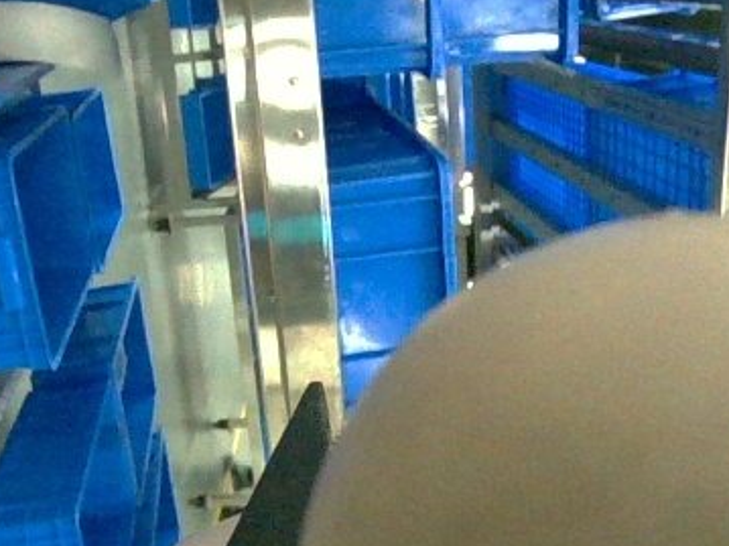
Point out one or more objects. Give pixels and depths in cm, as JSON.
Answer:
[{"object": "beige tray", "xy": [644, 471], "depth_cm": 6.1}]

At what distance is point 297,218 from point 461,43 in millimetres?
277

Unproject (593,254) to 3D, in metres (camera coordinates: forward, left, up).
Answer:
(0.075, -0.021, 0.002)

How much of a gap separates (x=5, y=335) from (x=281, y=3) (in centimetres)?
61.7

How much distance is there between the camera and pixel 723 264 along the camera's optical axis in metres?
0.071

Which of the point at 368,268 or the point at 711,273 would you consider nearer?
the point at 711,273

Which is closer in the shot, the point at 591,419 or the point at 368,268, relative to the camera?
the point at 591,419

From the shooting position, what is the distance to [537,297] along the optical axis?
73mm

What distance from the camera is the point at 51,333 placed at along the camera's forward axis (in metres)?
1.237

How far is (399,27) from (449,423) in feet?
2.972

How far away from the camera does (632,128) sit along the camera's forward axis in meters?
1.266

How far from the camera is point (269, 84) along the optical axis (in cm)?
90.6

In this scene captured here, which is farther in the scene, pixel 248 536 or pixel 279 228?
pixel 279 228

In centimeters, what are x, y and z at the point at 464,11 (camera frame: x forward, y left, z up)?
(92.1, -11.3, 29.9)

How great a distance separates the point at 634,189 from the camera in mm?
1288

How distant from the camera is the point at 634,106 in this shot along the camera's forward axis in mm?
1196

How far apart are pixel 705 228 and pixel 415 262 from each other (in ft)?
3.064

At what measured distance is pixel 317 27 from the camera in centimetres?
92.6
